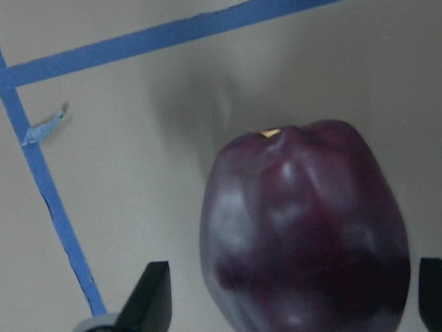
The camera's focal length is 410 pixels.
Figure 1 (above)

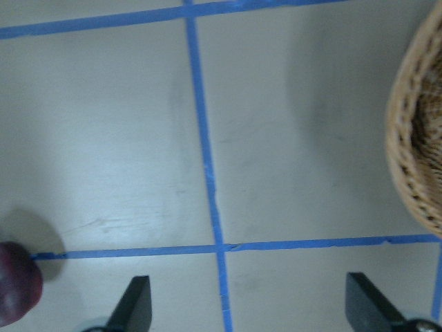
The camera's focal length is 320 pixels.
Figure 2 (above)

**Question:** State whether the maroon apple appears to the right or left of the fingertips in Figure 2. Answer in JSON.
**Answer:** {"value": "left"}

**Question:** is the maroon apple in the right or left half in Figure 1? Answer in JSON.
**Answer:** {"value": "right"}

